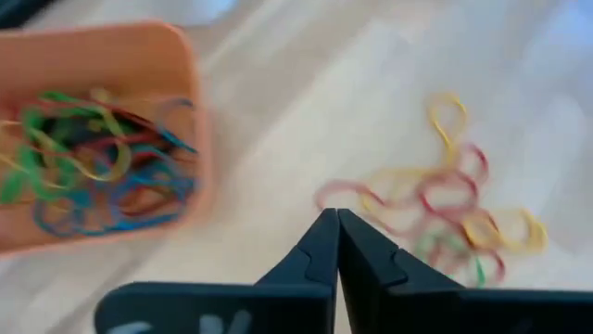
1. Is the distance from the camera to the point at x=375, y=304 smaller than the distance from the camera to the point at x=343, y=171?
Yes.
2. What's the spatial distance between the point at x=343, y=171 and the point at x=323, y=56? Say it as you would aloud.
One hundred fifteen millimetres.
3. Say the depth of the point at x=358, y=139. Say it as you would aloud.
Two hundred seventy-six millimetres.
4. Where along the depth axis is the point at x=290, y=235, counting from the camera? Say it as you would aloud.
Two hundred fifty-five millimetres.
5. Estimate depth: the point at x=323, y=56. Say it as you would aloud.
Two hundred ninety-one millimetres.
6. Given 120 millimetres, is the point at x=532, y=134 nearer the camera than that?
No.
7. From where this photo was taken, how far away is the point at x=441, y=255? Say it as you would aloud.
Two hundred fifty-eight millimetres.
